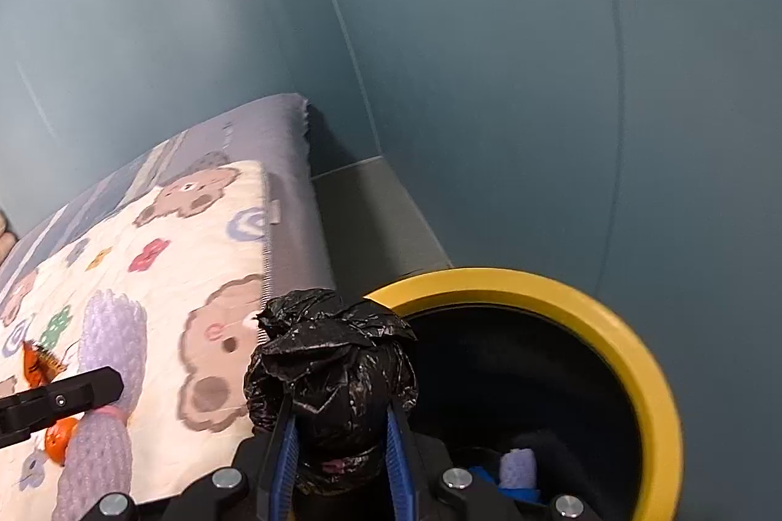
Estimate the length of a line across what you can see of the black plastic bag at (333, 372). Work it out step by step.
Actual span ~ 7.0 cm
Edge pixels: (310, 492), (347, 305)
Span in pixels = sqrt((347 - 310)**2 + (492 - 305)**2) = 191 px
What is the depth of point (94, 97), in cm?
125.7
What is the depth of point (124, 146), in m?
1.468
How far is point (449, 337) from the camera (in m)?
0.302
